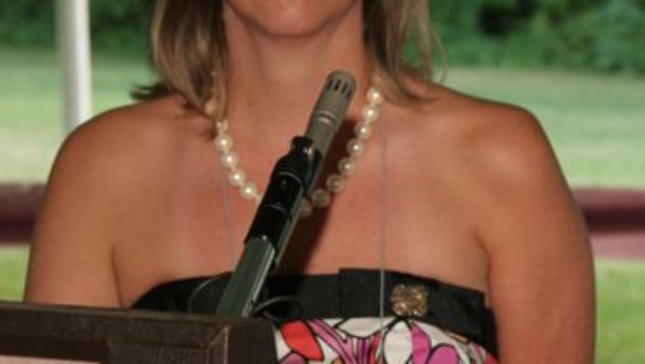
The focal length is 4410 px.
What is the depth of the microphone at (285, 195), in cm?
269.2
